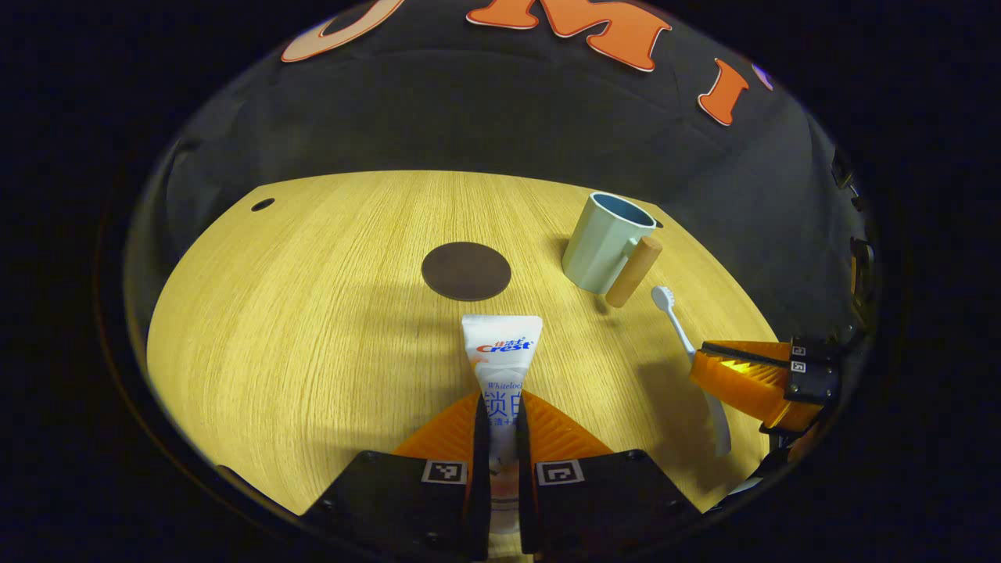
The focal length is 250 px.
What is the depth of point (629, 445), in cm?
15.6
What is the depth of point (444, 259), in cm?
27.5
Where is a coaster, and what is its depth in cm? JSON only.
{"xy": [466, 270], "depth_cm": 27.0}
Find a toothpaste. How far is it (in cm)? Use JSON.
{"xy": [500, 356], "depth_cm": 12.4}
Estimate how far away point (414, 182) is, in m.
0.425
